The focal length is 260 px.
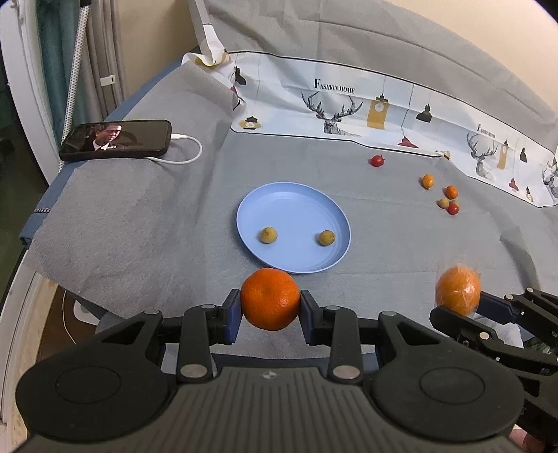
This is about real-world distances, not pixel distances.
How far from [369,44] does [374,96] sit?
0.541 ft

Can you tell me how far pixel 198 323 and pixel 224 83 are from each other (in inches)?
23.88

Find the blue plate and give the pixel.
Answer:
(279, 206)

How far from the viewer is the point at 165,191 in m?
0.313

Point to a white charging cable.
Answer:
(201, 149)

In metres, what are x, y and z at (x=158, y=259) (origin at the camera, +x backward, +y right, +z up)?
(-0.276, -0.129, -0.031)

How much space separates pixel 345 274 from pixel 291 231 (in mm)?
117

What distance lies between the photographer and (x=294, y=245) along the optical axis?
1.410 ft

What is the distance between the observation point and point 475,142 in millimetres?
685

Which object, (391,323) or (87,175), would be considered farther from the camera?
(87,175)

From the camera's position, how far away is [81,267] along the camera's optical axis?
19.8 centimetres

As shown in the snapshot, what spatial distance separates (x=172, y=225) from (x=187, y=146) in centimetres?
11.2

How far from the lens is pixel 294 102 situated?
68.6cm

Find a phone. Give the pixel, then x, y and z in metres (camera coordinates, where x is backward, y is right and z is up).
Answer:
[115,139], at (-0.288, -0.211, 0.126)

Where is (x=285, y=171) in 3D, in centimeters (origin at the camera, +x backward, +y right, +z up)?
(-55.6, 2.9, 13.4)

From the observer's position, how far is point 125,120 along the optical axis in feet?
1.032

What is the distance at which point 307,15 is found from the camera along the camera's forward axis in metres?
0.513

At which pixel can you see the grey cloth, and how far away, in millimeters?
(139, 227), 259 millimeters

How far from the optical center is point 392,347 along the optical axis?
70 mm

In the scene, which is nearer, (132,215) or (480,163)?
(132,215)

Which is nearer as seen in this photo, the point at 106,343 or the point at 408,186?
the point at 106,343

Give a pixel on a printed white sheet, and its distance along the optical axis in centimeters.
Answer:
(348,104), 68.5 centimeters
